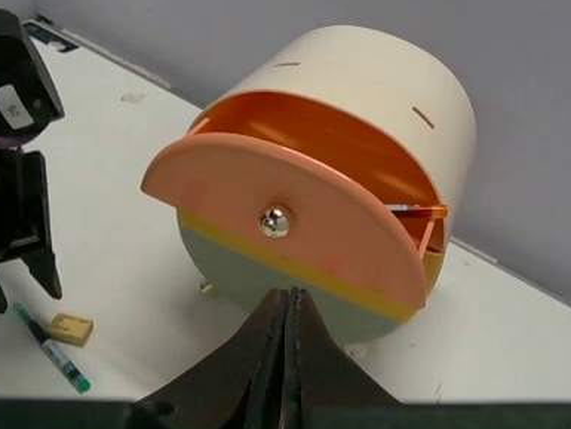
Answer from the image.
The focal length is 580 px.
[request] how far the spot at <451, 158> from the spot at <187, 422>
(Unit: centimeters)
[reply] 41.3 centimeters
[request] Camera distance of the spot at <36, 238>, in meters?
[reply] 0.429 meters
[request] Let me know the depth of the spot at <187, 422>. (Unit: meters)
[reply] 0.070 meters
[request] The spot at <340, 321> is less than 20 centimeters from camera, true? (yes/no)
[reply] no
